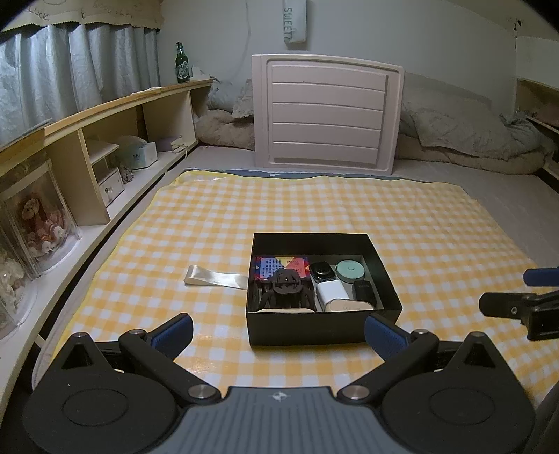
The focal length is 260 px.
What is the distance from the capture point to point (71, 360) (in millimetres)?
65

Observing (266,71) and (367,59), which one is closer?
(266,71)

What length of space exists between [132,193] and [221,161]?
1.295 feet

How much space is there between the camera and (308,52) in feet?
3.514

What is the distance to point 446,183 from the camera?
75.0 centimetres

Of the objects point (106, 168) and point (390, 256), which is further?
point (106, 168)

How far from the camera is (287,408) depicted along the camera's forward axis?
0.054 metres

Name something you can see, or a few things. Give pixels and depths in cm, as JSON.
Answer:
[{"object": "mint round case", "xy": [349, 271], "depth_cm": 44.4}, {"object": "white charger", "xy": [332, 292], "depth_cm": 38.3}, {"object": "yellow checked cloth", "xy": [314, 210], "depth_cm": 63.8}, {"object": "smartwatch", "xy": [322, 271], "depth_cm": 44.5}, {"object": "green bottle", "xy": [181, 63], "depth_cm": 106.6}, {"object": "cream ribbon", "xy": [213, 279], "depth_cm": 42.3}]

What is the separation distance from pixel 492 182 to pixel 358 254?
96.5 centimetres

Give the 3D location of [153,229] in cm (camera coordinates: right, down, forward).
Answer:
(-28.3, -5.3, 53.2)

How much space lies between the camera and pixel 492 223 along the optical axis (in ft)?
1.913

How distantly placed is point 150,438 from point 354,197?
713 mm

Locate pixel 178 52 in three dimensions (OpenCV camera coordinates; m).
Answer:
(-0.553, -1.098, 1.027)

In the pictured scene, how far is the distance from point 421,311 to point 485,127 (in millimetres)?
1245

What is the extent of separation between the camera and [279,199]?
2.217 ft

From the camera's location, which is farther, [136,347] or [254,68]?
[254,68]

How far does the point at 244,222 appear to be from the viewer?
1.912ft

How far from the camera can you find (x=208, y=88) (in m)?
1.107
